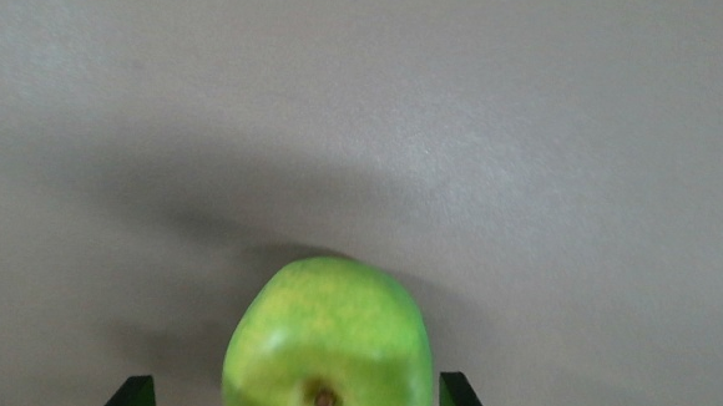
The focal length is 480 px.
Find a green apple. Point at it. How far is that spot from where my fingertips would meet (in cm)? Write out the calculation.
Where the fingertips would meet: at (297, 382), depth ≈ 16.4 cm
Green apple: at (328, 376), depth ≈ 15.6 cm
Ahead = object depth - fingertip depth = 15.6 - 16.4 = -0.8 cm
Right of the fingertips ≈ 1.0 cm
Down from the fingertips ≈ -0.5 cm
Distance = √(ahead² + right² + down²) = √((-0.8)² + 1.0² + (-0.5)²) = 1.4 cm
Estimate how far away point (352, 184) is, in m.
0.216
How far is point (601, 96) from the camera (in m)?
0.207
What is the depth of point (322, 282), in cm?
16.9
